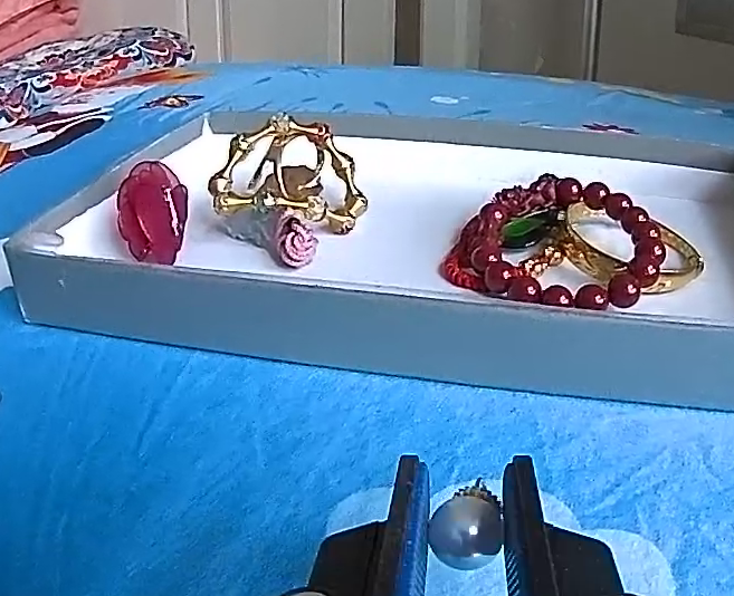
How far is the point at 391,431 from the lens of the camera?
0.640 ft

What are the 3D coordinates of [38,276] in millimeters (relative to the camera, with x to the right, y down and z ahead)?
(-123, -8, 236)

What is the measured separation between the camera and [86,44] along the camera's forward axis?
3.069 feet

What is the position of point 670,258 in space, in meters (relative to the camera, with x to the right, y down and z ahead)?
(0.127, -0.017, 0.269)

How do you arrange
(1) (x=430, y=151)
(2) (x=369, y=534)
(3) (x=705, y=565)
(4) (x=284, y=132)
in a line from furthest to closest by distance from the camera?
1. (1) (x=430, y=151)
2. (4) (x=284, y=132)
3. (3) (x=705, y=565)
4. (2) (x=369, y=534)

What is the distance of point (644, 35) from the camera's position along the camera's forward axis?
0.797 metres

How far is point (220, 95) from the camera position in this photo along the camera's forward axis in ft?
1.716

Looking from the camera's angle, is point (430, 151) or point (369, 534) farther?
point (430, 151)

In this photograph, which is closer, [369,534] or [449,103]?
[369,534]

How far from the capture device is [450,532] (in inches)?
4.59

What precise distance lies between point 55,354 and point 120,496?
0.082 meters

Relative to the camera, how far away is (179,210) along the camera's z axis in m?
0.286

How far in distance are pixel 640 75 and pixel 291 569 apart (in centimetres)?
84.6

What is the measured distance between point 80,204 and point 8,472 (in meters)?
0.136

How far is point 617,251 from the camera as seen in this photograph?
0.911 ft

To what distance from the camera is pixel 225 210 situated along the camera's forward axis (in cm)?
27.9

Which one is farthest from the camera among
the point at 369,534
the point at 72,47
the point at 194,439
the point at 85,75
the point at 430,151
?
the point at 72,47

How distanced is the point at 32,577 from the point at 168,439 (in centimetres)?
6.0

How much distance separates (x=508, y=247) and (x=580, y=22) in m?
0.696

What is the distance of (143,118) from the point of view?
48.8 cm

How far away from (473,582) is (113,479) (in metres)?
0.103

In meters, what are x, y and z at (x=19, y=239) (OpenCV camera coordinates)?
(-0.135, -0.023, 0.242)

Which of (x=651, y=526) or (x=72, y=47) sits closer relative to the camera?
(x=651, y=526)
